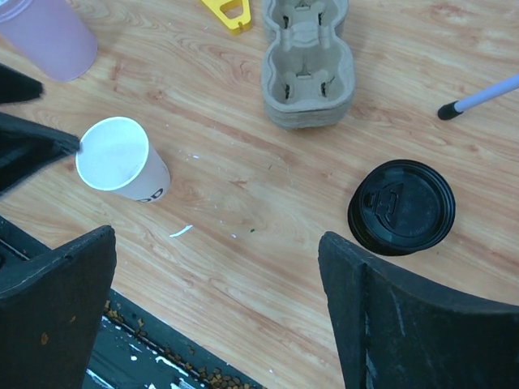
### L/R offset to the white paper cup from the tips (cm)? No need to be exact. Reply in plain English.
Probably 14 centimetres left.

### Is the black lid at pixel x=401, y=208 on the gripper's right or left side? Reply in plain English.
Right.

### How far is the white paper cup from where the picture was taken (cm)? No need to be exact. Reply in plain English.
45 centimetres, roughly.

